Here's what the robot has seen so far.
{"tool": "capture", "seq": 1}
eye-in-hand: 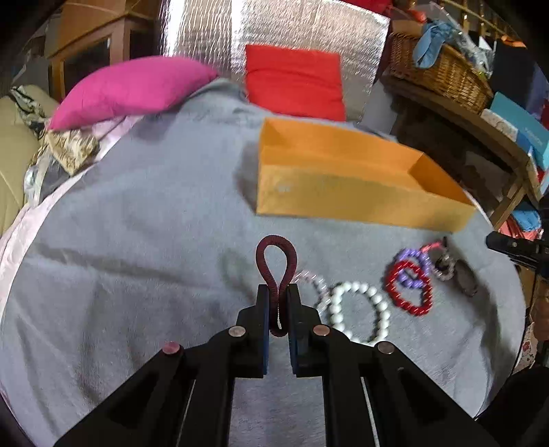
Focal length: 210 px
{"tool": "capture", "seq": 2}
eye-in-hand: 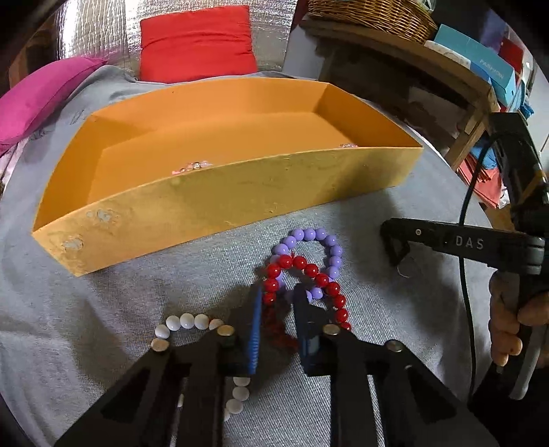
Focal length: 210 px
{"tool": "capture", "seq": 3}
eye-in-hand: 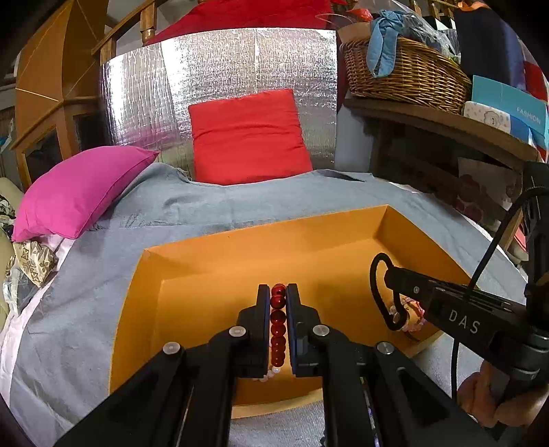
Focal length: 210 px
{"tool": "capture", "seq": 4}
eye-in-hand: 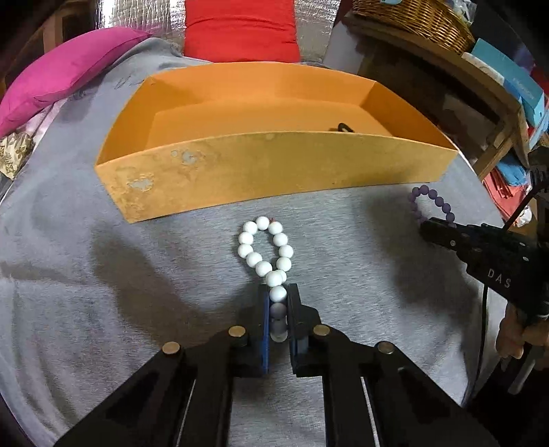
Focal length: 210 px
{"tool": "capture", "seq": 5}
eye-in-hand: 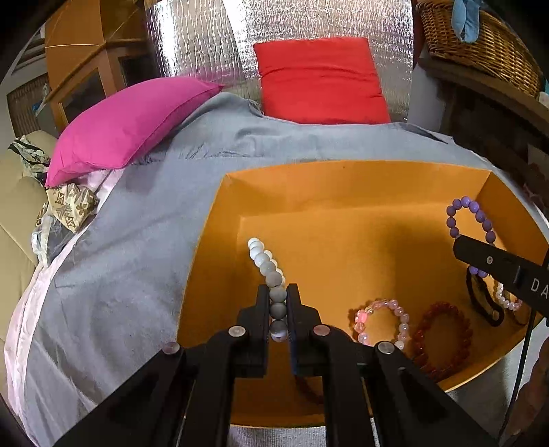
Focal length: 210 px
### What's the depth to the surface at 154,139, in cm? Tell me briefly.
Depth: 26.7 centimeters.

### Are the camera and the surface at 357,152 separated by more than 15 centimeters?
Yep

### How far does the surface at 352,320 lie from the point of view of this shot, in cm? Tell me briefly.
Roughly 14.3 centimeters from the viewpoint.

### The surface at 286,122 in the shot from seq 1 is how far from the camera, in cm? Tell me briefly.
It's roughly 30.3 centimeters from the lens.

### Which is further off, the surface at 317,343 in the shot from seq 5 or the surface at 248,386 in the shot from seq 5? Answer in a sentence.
The surface at 248,386 in the shot from seq 5 lies farther out.

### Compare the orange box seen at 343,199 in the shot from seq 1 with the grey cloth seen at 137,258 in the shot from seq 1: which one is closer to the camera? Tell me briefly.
The grey cloth is in front.

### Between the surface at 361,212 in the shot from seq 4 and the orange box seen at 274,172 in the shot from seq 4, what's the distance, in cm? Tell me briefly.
8.4 centimeters or so.

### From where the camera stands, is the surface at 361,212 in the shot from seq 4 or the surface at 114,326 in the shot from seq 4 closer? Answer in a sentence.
The surface at 114,326 in the shot from seq 4 is nearer.

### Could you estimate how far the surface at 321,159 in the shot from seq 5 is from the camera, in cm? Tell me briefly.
Maybe 31.8 centimeters.

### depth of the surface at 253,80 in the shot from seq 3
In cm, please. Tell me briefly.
That's 65.6 centimeters.

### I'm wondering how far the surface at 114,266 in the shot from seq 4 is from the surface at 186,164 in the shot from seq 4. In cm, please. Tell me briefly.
The distance is about 9.0 centimeters.

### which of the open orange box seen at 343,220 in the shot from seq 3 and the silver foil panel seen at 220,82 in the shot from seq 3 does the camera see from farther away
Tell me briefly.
Looks like the silver foil panel.

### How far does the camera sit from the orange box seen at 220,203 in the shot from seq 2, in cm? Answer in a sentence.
The camera is 12.8 centimeters from the orange box seen at 220,203 in the shot from seq 2.

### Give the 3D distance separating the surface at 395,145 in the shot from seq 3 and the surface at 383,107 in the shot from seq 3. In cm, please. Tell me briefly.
They're about 38.6 centimeters apart.

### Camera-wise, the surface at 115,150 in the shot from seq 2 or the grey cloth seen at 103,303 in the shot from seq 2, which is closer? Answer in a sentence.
The grey cloth seen at 103,303 in the shot from seq 2 is nearer the lens.

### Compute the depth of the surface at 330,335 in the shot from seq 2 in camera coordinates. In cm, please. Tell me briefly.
It's about 7.4 centimeters away.

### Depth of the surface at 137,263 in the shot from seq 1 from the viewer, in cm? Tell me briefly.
Depth: 17.5 centimeters.

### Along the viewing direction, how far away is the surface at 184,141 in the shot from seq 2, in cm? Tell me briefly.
Somewhere near 21.8 centimeters.

